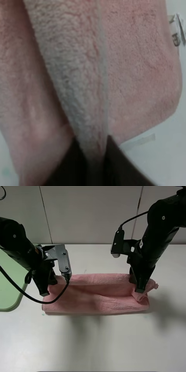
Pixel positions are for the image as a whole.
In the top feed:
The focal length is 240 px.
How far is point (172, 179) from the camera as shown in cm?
25.1

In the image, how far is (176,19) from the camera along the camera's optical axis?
201 millimetres

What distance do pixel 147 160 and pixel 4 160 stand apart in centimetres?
13.6

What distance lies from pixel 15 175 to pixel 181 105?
16.6 cm

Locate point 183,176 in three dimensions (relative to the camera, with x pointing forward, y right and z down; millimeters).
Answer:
(253, 95, 88)

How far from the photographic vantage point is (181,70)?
21.6 cm

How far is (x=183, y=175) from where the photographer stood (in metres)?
0.252

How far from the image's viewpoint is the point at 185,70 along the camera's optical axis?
8.55 inches

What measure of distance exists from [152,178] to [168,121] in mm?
63

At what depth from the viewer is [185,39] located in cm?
20.8

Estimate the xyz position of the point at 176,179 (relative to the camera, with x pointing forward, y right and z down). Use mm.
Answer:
(252, 87, 91)

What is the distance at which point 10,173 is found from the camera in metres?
0.212

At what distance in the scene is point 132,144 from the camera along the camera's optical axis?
0.229 m

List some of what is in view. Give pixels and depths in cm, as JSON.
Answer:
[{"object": "white care label", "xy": [176, 32], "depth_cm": 20.4}]

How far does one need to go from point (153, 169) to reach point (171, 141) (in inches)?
1.31
